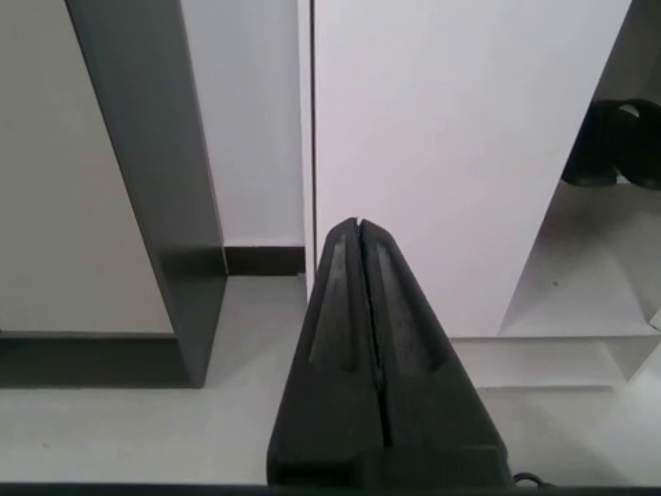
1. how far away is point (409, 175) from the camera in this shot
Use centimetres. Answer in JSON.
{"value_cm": 44.9}
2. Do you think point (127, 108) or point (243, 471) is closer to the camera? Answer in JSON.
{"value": "point (127, 108)"}
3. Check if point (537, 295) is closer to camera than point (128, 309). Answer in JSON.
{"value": false}
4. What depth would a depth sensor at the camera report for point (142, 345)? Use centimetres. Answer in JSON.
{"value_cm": 70.3}
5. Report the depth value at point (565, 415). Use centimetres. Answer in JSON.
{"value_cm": 66.9}
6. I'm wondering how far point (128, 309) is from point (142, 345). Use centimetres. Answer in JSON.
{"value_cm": 16.4}
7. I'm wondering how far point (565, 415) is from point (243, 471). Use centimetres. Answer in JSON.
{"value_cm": 47.5}
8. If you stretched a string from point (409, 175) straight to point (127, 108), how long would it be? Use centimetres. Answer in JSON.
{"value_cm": 28.2}
